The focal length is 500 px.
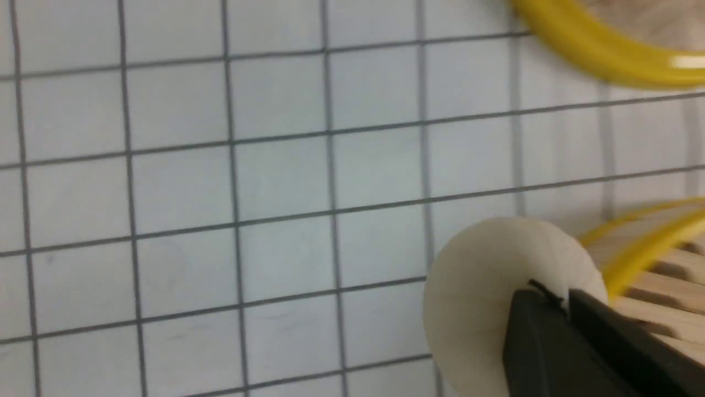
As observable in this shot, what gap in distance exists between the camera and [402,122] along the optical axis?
26.6cm

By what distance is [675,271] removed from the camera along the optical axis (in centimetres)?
24.6

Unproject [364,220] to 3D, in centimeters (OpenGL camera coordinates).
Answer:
(0.5, -0.8, -26.4)

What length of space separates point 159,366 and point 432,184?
169mm

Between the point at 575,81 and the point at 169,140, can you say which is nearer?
the point at 169,140

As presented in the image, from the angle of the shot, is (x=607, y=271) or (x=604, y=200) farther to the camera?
(x=604, y=200)

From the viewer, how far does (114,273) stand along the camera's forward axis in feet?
0.825

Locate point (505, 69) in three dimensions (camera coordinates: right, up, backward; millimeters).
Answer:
(82, 74, -271)

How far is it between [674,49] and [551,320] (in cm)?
23.1

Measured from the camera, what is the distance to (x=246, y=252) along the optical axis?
258mm

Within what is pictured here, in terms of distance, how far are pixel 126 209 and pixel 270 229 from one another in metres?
0.072

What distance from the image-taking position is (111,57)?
25.2 cm

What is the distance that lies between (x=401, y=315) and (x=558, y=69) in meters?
0.159

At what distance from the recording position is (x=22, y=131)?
0.812 feet

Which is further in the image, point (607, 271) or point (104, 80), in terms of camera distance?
point (104, 80)

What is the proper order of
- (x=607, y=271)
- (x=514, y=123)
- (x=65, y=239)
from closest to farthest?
(x=607, y=271)
(x=65, y=239)
(x=514, y=123)

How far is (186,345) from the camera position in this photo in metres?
0.254

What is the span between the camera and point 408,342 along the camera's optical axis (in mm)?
265

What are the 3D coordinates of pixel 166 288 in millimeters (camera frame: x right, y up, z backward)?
(-96, -42, -254)

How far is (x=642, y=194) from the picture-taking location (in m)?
0.279

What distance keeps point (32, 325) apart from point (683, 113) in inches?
14.22

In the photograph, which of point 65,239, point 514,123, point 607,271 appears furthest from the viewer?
point 514,123

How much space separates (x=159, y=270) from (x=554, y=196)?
21.3 cm
